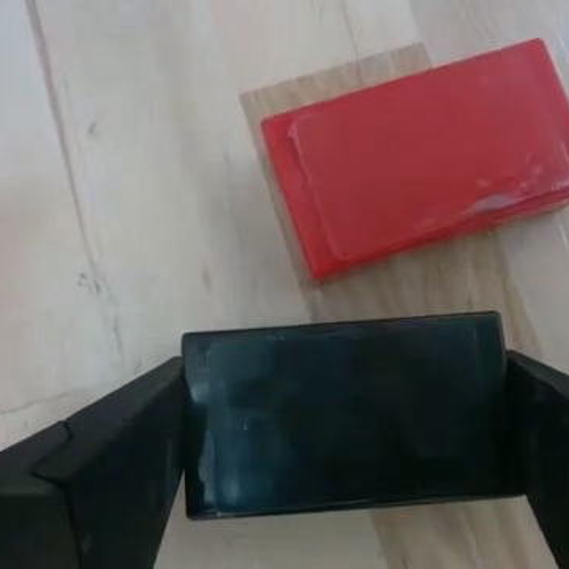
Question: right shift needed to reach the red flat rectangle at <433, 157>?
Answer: Yep.

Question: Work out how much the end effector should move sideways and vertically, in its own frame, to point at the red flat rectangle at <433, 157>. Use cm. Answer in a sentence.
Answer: The alignment correction needed for the red flat rectangle at <433, 157> in the gripper's own frame is 1.6 cm to the right and 4.5 cm up.

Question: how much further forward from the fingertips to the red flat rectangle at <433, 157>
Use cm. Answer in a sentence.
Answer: Moving straight along its axis, the tool tip reaches the level of the red flat rectangle at <433, 157> after 0.7 cm.

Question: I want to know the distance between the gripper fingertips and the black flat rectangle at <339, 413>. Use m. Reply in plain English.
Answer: Straight-line range from the fingertips to the black flat rectangle at <339, 413>: 0.017 m.

